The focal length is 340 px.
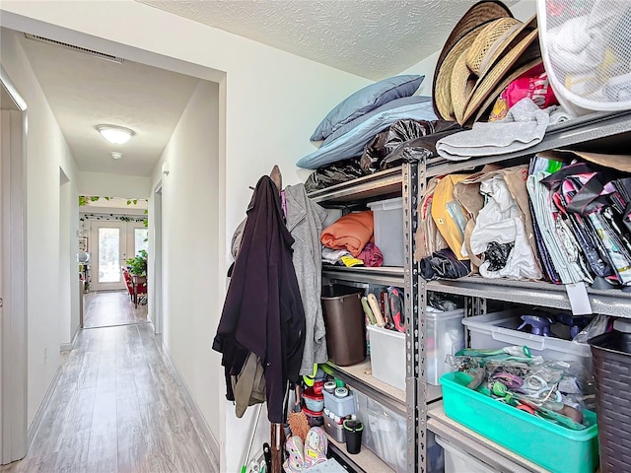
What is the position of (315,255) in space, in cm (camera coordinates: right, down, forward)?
(0, 9, 154)

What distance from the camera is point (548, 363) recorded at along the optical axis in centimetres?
93

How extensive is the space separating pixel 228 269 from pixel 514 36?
1432 millimetres

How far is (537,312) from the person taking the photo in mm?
1167

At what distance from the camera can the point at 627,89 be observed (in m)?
0.63

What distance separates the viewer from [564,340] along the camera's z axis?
37.0 inches

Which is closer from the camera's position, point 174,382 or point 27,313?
point 27,313

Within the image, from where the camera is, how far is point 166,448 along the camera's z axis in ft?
7.48

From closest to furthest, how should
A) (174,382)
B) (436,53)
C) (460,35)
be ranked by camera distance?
1. (460,35)
2. (436,53)
3. (174,382)

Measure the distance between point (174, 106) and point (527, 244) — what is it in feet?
9.78

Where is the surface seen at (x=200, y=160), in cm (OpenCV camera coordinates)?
(-90, -60, 263)

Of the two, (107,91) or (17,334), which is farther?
(107,91)

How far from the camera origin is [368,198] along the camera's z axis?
1.81 meters

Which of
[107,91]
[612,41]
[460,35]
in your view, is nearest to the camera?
[612,41]

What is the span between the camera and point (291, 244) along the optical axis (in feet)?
4.77

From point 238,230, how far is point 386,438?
1127 mm

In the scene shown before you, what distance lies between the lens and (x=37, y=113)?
2611 millimetres

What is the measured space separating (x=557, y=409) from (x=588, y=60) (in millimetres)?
795

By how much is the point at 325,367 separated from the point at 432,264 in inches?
33.7

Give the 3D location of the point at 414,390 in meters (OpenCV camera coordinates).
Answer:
(0.34, 0.52, 1.14)

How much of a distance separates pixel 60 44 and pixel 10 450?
251cm

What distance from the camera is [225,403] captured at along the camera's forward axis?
1.70 meters

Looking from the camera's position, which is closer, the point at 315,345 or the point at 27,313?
the point at 315,345
